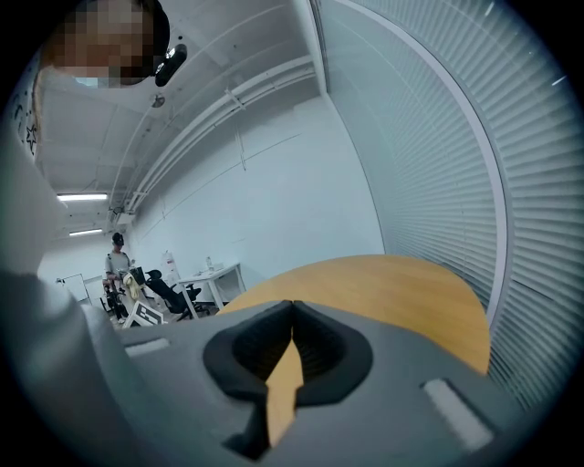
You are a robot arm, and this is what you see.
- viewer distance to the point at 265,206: 1.85 m
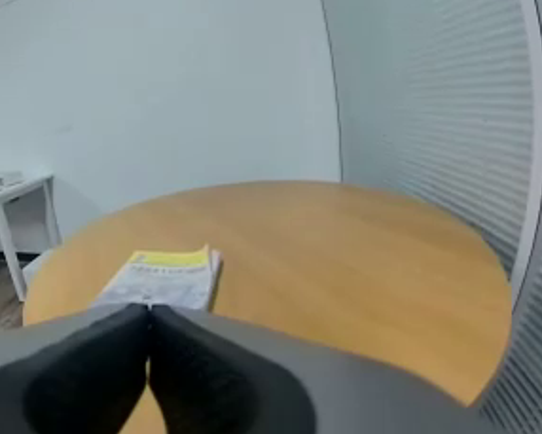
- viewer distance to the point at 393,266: 0.55 m
